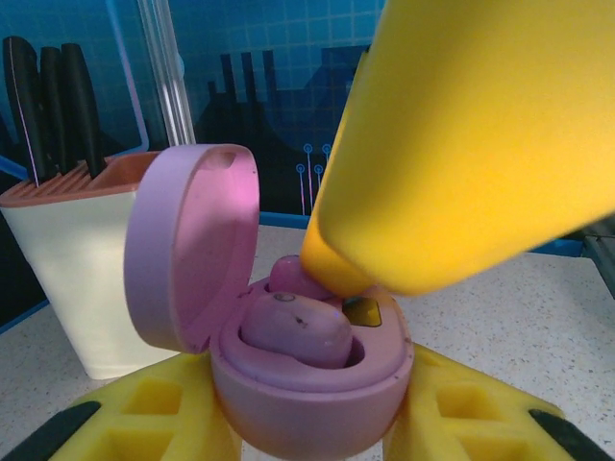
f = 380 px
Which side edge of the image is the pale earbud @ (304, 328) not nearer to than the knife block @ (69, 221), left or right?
left

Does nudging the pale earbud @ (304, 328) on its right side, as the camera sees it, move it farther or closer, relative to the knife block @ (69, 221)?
closer

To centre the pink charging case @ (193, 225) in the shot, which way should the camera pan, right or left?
left

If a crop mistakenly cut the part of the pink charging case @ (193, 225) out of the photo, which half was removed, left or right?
left

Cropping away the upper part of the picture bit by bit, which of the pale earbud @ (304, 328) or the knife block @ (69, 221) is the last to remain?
the pale earbud

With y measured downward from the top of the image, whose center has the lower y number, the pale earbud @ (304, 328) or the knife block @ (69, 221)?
the knife block

